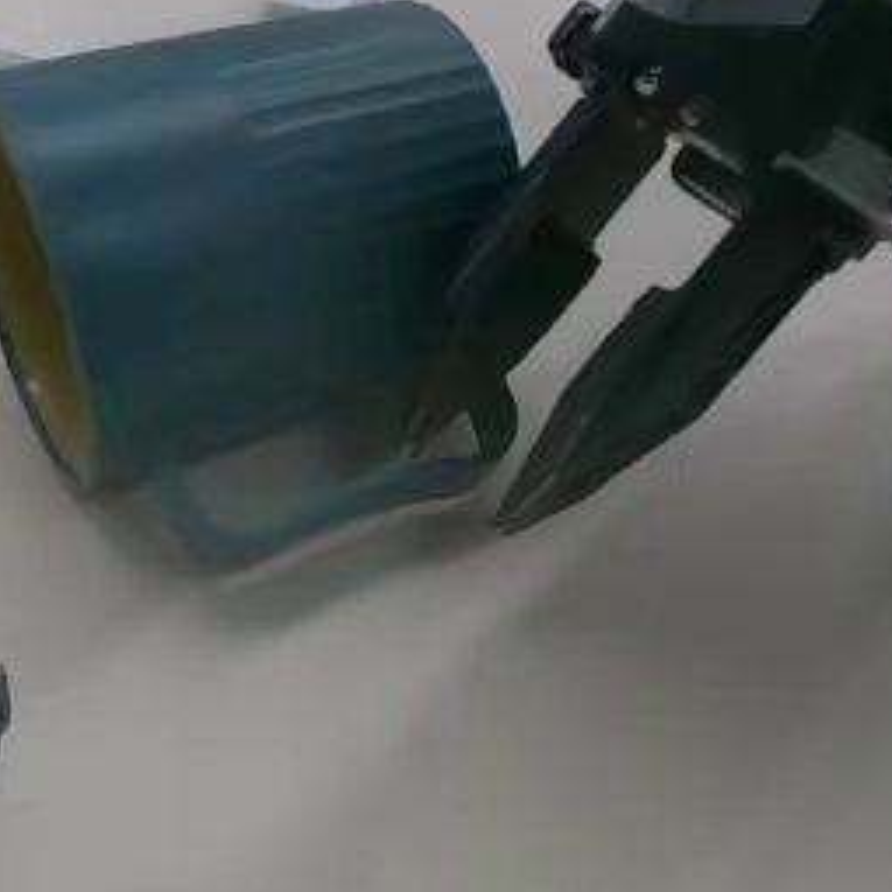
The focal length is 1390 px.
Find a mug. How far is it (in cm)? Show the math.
Position in the image: (218, 222)
Edge pixels: (213, 33), (300, 547)
Apparent size = √((300 − 213)² + (547 − 33)²) = 521 px
True size ≈ 9.9 cm
Distance = focal length × true size / apparent size = 1390 × 9.9 / 521 = 26.4 cm
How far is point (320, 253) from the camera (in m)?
0.258
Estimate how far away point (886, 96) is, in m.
0.206
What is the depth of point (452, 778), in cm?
26.5
